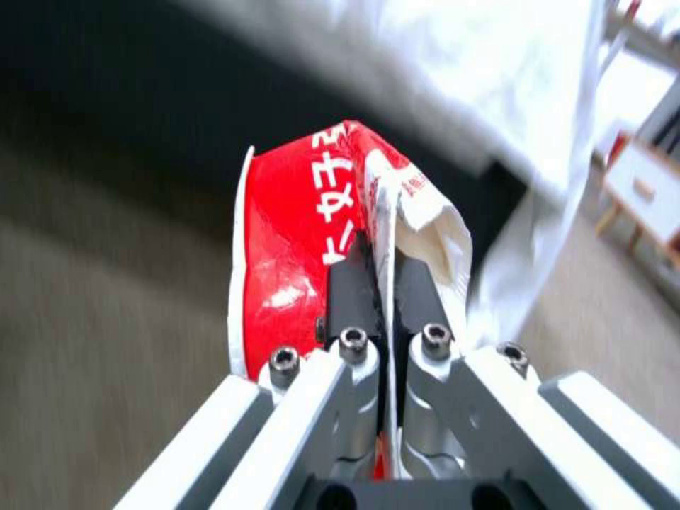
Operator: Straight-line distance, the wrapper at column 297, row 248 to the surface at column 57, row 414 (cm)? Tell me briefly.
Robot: Close to 41.4 cm.
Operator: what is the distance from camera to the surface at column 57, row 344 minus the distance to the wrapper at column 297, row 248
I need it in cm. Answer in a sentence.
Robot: It's 28.4 cm deeper.
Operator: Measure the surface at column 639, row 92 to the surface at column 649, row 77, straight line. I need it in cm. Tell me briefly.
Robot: Around 9.5 cm, point to point.
